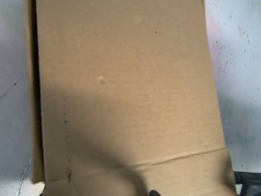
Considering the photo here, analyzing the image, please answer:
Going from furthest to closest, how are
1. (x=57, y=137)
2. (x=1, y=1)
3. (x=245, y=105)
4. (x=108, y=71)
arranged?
(x=245, y=105) > (x=1, y=1) > (x=108, y=71) > (x=57, y=137)

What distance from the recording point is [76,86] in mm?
81

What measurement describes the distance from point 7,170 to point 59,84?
92 mm

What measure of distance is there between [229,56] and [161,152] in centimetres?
32.0

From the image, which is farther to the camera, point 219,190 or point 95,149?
point 219,190

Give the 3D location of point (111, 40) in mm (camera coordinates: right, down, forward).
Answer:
(-13, -34, 99)

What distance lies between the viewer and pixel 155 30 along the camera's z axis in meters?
0.119

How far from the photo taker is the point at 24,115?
114mm

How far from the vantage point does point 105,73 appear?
0.093m

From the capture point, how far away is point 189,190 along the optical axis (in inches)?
4.44

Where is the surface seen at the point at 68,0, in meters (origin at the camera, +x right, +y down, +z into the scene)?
(-0.038, -0.055, 0.089)

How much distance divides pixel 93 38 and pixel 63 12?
22 mm

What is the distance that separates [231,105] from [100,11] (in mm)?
328

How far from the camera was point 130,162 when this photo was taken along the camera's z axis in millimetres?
88

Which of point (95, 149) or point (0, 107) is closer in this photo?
point (95, 149)

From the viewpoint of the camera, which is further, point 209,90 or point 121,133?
point 209,90

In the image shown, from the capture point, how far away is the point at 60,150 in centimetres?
7.0

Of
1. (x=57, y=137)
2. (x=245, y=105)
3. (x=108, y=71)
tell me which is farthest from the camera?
(x=245, y=105)

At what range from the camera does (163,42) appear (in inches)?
4.76

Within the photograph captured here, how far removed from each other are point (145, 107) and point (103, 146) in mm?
38

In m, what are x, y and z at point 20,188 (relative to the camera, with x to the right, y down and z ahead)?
(-0.093, 0.072, 0.104)

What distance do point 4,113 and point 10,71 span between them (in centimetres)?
3.4

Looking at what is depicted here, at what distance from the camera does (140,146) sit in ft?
0.309
